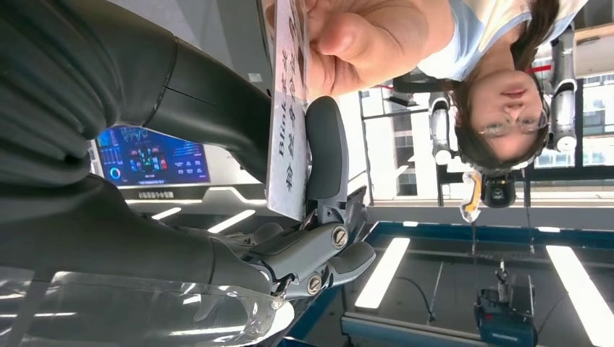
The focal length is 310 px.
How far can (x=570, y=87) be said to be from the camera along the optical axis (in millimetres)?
1530

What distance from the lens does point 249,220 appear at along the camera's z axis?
6.196 meters

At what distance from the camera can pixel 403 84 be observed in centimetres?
89.3

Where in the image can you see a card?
(289,123)

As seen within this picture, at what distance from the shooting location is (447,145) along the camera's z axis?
66.75 inches

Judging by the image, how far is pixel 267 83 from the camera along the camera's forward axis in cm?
112.5
